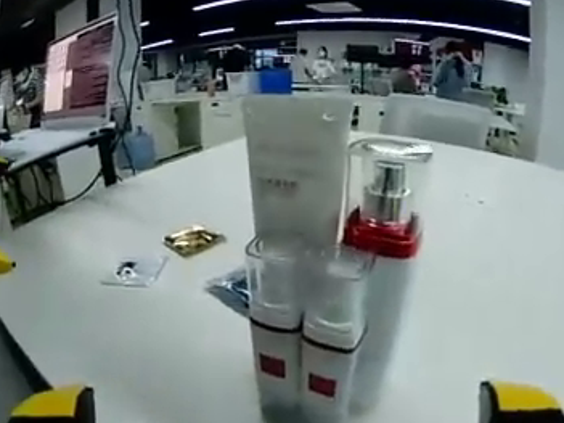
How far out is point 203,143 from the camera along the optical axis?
321.7cm

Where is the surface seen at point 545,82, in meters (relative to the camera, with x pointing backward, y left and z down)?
(-1.781, -1.903, -0.991)

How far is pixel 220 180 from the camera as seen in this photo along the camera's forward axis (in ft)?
2.125

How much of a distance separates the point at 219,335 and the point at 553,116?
270.9cm

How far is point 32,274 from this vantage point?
347 mm

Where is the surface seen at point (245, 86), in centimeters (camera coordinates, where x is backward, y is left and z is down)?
(-292.5, 33.6, -114.5)

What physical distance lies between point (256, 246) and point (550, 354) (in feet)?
0.893

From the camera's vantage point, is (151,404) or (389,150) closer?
(389,150)

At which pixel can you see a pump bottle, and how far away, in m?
(384, 275), 0.151 m

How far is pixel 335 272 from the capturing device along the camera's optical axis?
14.0 cm

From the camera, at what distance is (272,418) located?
0.188 metres

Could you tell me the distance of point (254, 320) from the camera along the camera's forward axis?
6.48 inches

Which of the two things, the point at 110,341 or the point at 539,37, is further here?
the point at 539,37

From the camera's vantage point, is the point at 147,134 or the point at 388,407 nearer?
the point at 388,407

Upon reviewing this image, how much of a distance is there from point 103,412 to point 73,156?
212.0 centimetres

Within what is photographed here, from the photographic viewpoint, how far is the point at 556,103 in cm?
178.3

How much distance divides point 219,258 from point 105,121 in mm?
424

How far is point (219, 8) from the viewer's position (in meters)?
4.729
